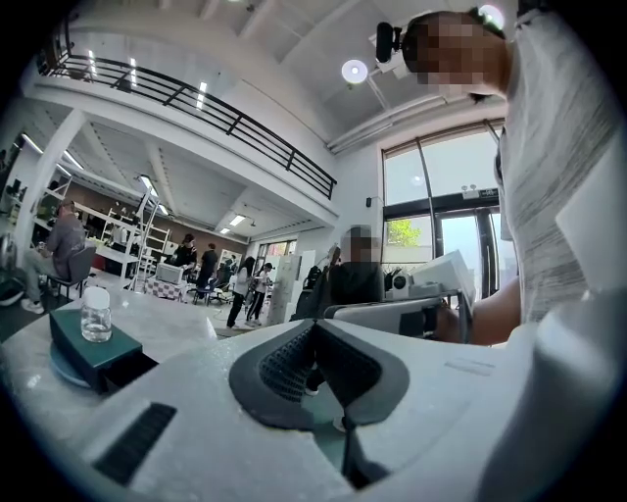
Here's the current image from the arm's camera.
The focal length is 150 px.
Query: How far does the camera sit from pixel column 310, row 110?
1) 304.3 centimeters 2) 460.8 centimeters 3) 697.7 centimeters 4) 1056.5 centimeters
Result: 1
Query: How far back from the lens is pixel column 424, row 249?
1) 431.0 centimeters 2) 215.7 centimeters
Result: 2
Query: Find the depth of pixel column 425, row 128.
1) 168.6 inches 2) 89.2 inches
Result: 2
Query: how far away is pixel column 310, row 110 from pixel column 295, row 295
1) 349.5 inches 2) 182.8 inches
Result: 2
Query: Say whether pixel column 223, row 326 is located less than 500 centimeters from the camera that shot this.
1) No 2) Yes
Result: 2
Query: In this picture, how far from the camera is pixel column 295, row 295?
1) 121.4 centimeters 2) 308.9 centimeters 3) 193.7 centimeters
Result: 2
